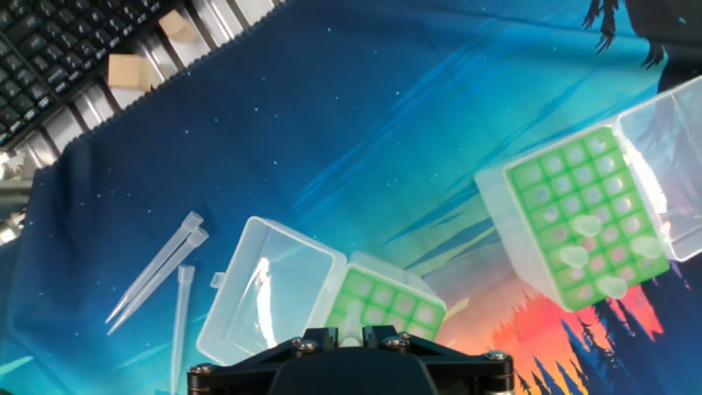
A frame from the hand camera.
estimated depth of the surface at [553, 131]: 513 mm
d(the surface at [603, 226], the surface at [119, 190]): 462 mm
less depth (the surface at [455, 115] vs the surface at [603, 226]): the surface at [603, 226]
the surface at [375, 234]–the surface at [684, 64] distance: 357 mm
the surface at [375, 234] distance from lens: 520 mm
